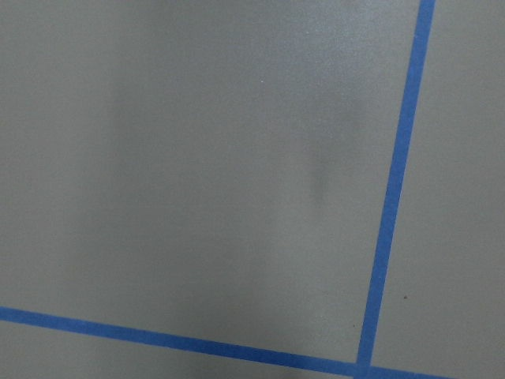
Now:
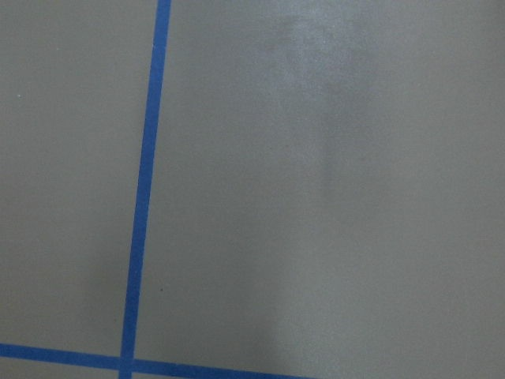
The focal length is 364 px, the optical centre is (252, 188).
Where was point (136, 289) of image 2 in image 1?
[379, 295]
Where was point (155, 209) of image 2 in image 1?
[405, 213]
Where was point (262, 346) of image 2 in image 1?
out of view
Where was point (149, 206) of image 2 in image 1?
[398, 209]
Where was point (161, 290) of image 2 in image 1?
[405, 297]
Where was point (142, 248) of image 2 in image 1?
[388, 252]
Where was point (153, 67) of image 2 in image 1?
[413, 59]
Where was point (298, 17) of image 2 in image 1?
out of view
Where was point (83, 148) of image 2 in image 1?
[330, 143]
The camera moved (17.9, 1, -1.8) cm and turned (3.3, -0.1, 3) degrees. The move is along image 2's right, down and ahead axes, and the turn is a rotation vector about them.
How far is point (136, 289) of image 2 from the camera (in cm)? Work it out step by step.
In image 1: (379, 295)
Lens distortion: small
Corrected for the turn = (379, 295) rotated by (-3.3, 0.1, -3) degrees = (388, 311)
Shift in x = 388 - 136 = 252 px
Pixels from centre = 388 - 252 = 136 px
Depth = (focal length * move right - pixels from centre * move ahead) / shift = (364 * 17.9 - 136 * (-1.8)) / 252 = (6515.6 - (-244.8)) / 252 = 6760.4 / 252 = 26.8 cm
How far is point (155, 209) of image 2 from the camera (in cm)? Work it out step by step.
In image 1: (405, 213)
Lens distortion: small
Corrected for the turn = (405, 213) rotated by (-3.3, 0.1, -3) degrees = (408, 226)
Shift in x = 408 - 155 = 253 px
Pixels from centre = 408 - 252 = 156 px
Depth = (focal length * move right - pixels from centre * move ahead) / shift = (364 * 17.9 - 156 * (-1.8)) / 253 = (6515.6 - (-280.8)) / 253 = 6796.4 / 253 = 26.9 cm
